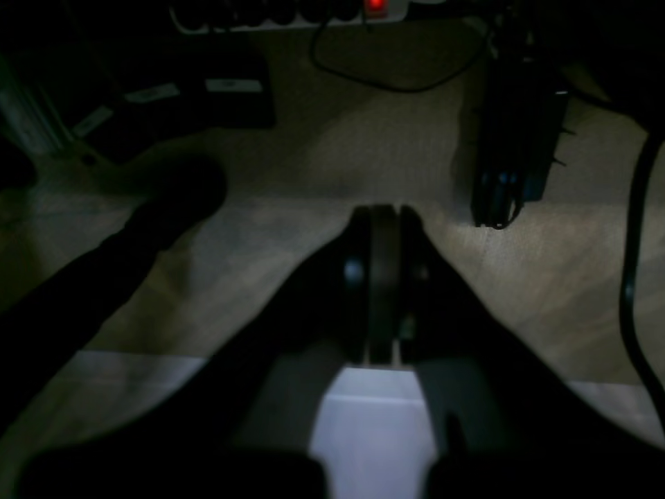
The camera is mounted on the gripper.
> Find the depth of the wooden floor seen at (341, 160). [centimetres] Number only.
69.2
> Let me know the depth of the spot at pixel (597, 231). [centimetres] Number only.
69.7
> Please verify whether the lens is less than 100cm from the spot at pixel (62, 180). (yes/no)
yes
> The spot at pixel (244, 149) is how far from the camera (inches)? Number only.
28.2
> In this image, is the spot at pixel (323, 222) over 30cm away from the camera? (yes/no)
yes
